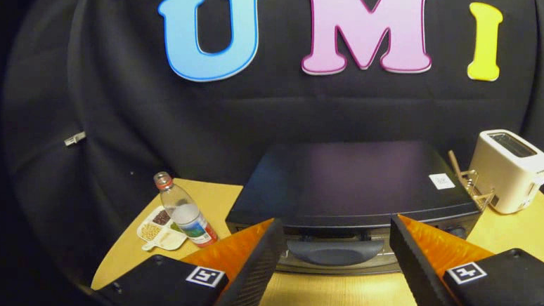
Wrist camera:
Comparing the black toaster oven near x=351, y=182 and the curved door handle near x=333, y=250, the smaller distance from the camera belongs to the curved door handle.
Comparing the white slot toaster near x=509, y=170 and the point at x=518, y=131, the smaller distance from the camera belongs to the white slot toaster near x=509, y=170.
Comparing the point at x=361, y=148 and the point at x=307, y=110, the smaller distance from the camera belongs to the point at x=361, y=148.
From the viewpoint of this photo, the point at x=444, y=20 is 36.4 centimeters away.
